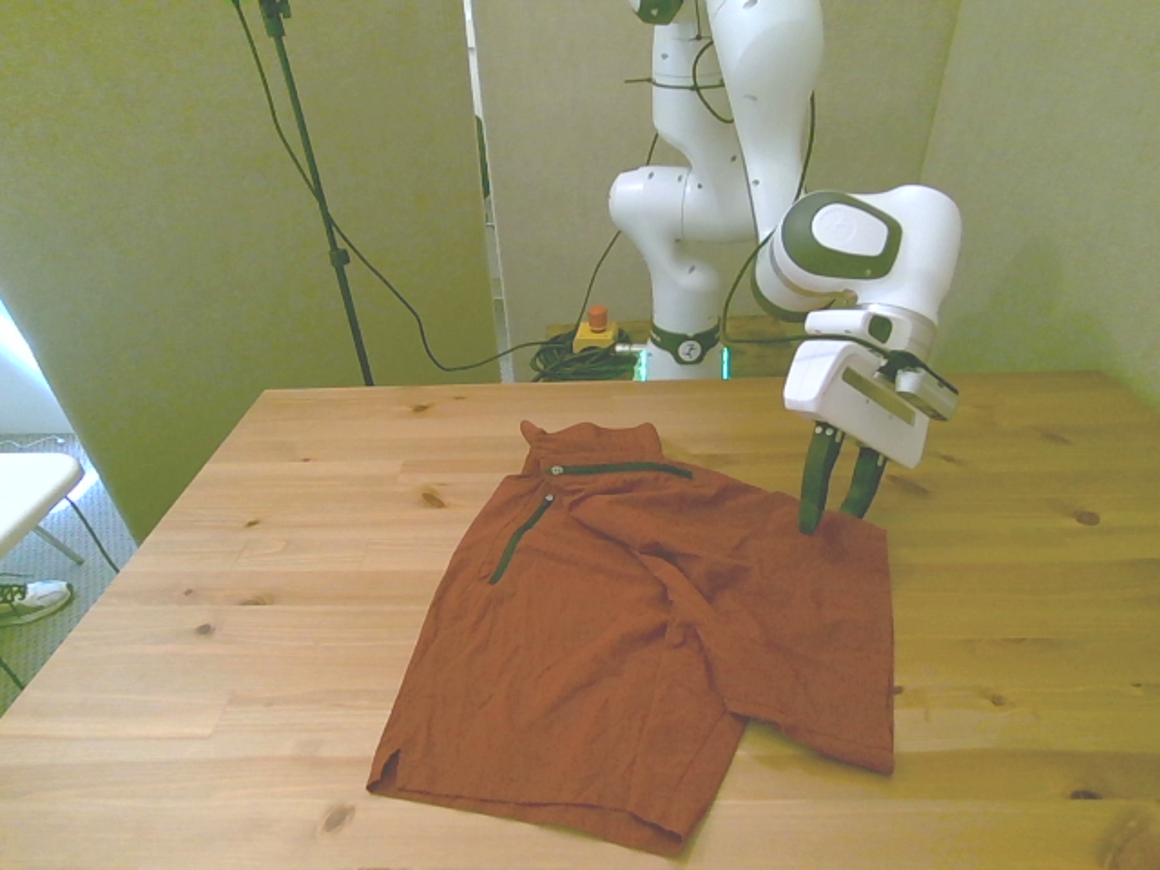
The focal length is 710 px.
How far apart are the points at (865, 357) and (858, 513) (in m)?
0.155
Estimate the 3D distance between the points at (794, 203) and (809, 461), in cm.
24.6
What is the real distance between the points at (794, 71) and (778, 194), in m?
0.125
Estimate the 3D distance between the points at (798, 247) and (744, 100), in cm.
19.6
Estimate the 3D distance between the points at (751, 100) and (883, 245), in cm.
22.1
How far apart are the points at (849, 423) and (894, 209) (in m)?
0.211
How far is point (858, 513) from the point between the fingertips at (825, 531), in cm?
4.1
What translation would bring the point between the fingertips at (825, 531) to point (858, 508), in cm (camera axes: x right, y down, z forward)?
3.7, -2.1, 1.4
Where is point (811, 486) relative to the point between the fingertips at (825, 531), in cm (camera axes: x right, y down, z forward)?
-2.1, -4.5, -2.1
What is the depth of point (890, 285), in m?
0.667
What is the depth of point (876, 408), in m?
0.674
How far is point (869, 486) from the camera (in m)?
0.695
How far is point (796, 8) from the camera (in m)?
0.685
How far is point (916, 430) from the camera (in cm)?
71.9
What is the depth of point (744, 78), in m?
0.726
